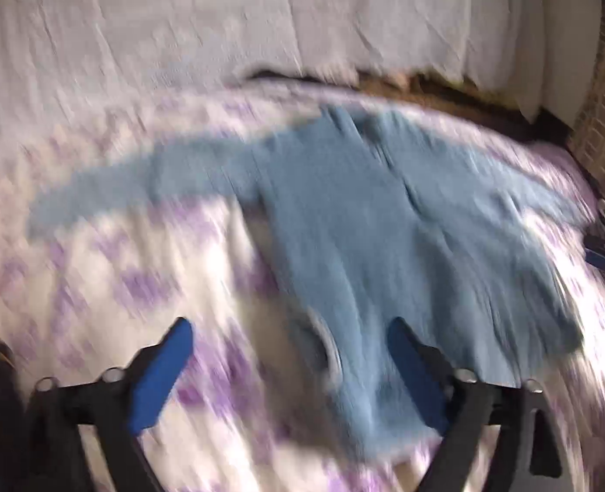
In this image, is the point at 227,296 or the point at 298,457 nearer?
the point at 298,457

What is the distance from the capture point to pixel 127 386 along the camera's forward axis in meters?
0.06

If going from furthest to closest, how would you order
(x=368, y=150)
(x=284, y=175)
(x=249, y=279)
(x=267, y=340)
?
(x=368, y=150) → (x=284, y=175) → (x=249, y=279) → (x=267, y=340)

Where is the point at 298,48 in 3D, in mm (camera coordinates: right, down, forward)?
(-2, -489, 529)

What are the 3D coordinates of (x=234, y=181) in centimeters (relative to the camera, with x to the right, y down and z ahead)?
(-6.9, -6.6, 26.4)

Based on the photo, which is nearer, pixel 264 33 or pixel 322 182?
pixel 322 182

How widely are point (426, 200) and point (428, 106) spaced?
52.0 centimetres

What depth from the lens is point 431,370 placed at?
2.85 inches

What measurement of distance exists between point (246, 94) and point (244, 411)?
1.725 ft

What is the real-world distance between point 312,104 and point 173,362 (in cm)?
49.0

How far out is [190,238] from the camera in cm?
22.1

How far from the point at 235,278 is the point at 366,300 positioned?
0.10 metres

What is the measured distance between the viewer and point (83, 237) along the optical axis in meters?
0.20

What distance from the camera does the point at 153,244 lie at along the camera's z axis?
208 mm

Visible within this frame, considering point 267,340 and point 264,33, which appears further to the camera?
point 264,33

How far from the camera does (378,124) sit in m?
0.38

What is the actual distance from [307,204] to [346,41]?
54.2 centimetres

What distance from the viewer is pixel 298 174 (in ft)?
0.94

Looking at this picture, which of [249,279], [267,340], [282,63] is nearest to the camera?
[267,340]

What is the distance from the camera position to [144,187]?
0.798 ft

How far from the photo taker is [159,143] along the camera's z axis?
13.24 inches

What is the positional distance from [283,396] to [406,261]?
0.15 meters

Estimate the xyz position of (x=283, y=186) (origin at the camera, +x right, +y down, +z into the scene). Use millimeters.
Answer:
(-19, -61, 269)
